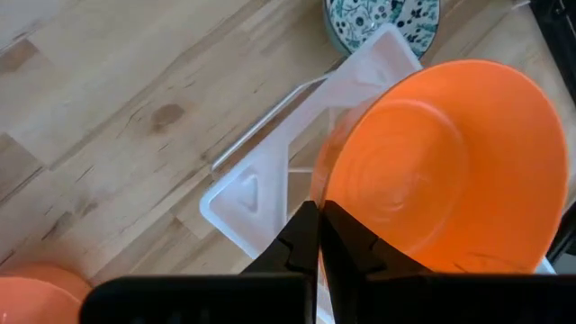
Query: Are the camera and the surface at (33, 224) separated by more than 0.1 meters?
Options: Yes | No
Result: Yes
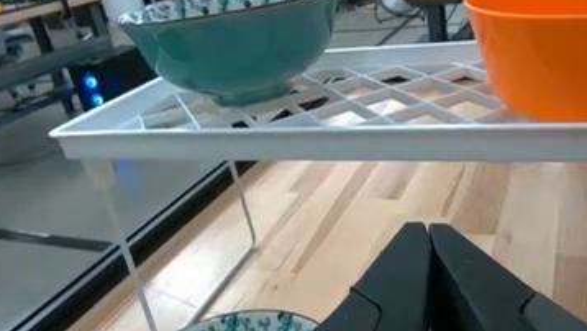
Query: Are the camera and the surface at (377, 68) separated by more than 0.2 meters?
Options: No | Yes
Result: Yes
